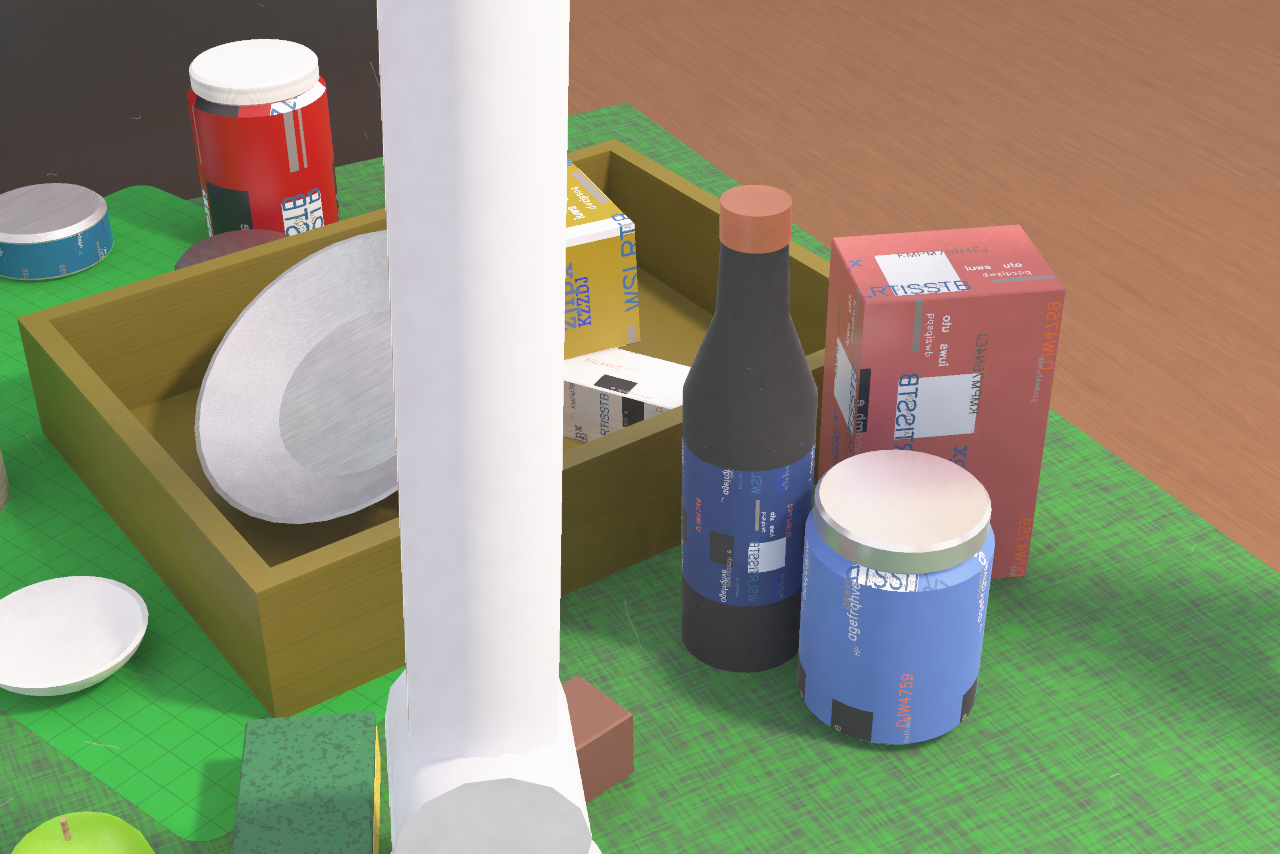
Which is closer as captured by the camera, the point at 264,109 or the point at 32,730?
the point at 32,730

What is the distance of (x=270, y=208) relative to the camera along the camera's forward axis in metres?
1.18

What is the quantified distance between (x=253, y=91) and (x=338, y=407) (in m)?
0.28

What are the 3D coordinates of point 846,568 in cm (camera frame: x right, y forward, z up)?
(8.7, 75.9, -6.0)

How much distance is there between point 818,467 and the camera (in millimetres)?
933

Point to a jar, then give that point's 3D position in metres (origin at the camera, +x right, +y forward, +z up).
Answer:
[263,138], at (-0.241, 1.149, 0.185)

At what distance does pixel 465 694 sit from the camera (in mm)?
606

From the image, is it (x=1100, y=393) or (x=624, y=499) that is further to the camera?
(x=1100, y=393)

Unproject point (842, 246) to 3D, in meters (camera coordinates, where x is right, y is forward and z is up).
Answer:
(0.096, 0.852, 0.086)

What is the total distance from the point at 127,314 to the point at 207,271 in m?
0.05

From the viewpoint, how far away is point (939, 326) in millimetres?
818

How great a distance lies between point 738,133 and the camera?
2.85 meters

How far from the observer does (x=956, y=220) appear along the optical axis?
2592mm

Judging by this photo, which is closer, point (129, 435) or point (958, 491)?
point (958, 491)

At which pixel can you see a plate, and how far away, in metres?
(306, 391), 0.973 metres

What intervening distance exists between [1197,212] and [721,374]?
2.02m

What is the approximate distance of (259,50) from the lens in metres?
1.18

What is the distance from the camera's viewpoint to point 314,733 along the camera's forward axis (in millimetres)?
769

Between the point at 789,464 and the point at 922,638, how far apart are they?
0.10 m
